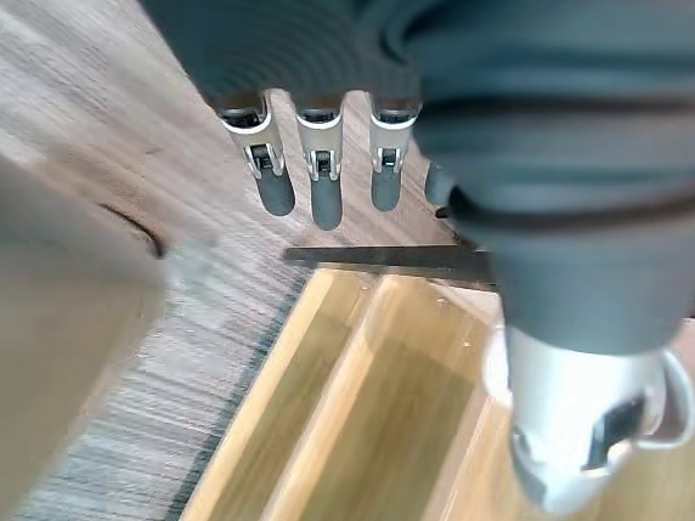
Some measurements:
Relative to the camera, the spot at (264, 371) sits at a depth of 0.517 m.
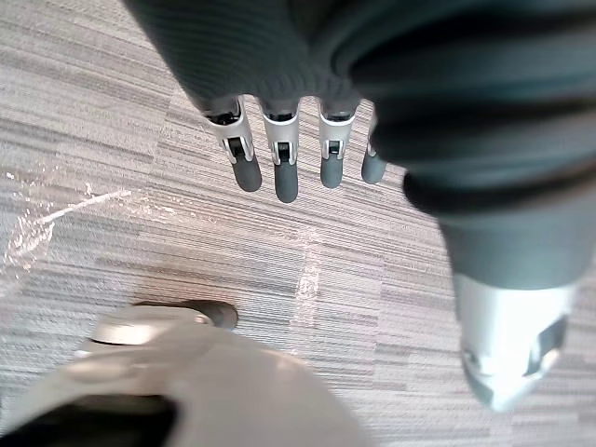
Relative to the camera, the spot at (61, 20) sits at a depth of 0.475 m.
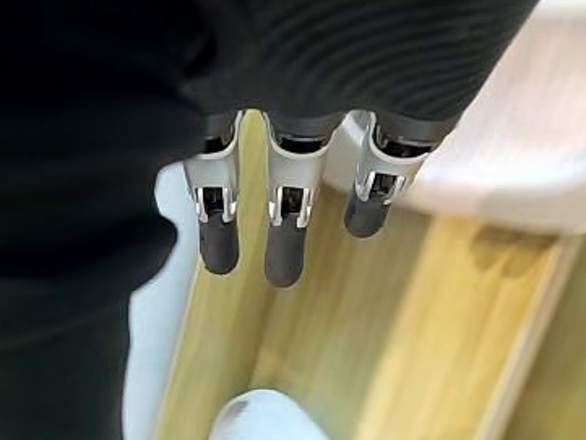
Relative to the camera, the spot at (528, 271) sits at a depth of 0.235 m.
